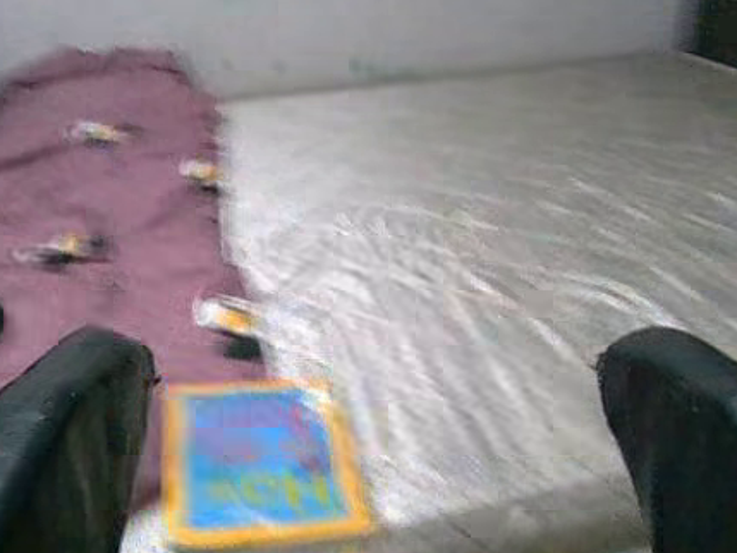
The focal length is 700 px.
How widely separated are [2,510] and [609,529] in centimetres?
61.0

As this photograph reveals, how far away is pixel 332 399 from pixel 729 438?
1.991 ft

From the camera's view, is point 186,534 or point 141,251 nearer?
point 186,534

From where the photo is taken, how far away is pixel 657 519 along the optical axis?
9.0cm

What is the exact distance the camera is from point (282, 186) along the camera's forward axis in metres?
1.145

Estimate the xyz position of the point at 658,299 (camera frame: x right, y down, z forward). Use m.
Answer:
(0.330, 0.027, 0.819)

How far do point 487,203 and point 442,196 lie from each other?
71 millimetres

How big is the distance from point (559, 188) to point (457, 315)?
38.7cm

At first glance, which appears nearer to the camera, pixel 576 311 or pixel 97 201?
pixel 576 311

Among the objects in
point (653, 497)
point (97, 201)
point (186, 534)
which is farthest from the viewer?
point (97, 201)

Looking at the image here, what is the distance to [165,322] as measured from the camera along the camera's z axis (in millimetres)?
767

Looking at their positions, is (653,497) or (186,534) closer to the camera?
(653,497)

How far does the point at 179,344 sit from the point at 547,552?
1.344ft

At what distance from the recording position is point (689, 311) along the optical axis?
2.621 ft

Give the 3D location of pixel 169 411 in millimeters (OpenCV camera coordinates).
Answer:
(-181, 122, 626)

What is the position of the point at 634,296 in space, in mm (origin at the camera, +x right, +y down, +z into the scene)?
(305, 23, 826)

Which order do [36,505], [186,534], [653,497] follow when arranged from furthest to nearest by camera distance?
[186,534] > [653,497] > [36,505]

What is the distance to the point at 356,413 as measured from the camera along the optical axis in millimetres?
664

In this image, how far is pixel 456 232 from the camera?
970 mm

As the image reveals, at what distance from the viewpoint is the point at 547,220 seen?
3.266 ft

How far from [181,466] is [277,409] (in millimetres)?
106

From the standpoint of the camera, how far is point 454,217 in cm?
101.2

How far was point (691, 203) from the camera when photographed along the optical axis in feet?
3.365
